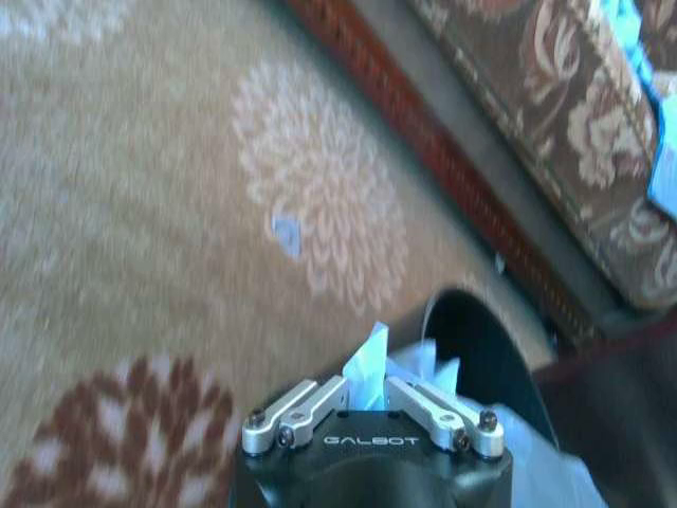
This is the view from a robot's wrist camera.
[INFO] lens-to-point [579, 270] distance: 101 cm
[INFO] point [40, 26] depth from viewpoint: 41 cm
[INFO] foreground pick, point [295, 183] vs point [390, 133]: Point [295, 183]
